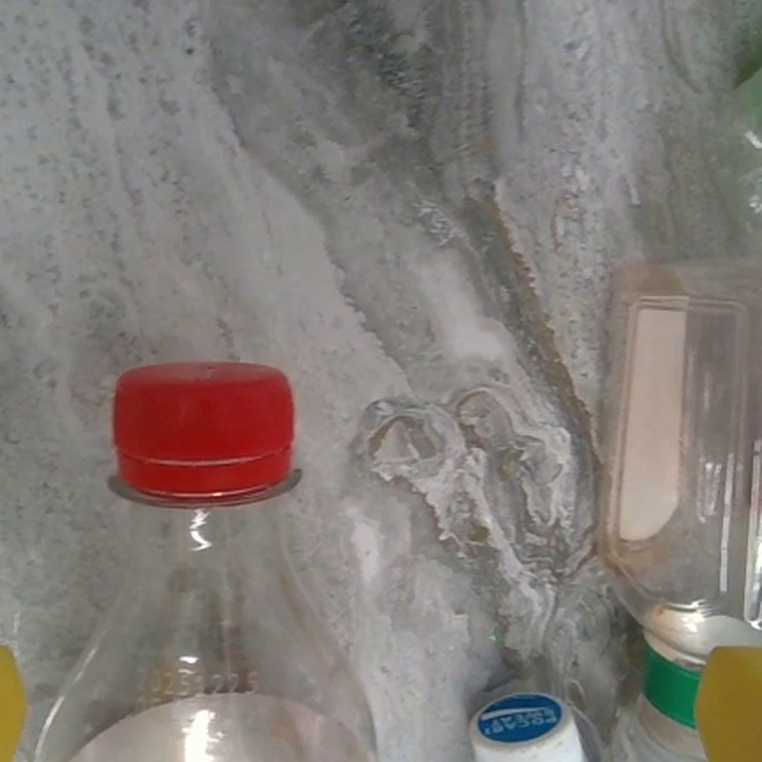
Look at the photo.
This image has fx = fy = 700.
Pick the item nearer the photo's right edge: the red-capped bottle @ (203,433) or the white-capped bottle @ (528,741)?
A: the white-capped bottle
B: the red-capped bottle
A
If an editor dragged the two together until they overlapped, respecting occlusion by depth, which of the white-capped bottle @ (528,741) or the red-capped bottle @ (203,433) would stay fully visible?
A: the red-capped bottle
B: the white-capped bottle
A
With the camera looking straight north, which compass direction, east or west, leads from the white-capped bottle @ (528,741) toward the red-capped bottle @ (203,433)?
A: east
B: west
B
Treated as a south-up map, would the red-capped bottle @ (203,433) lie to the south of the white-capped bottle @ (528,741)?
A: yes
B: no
A
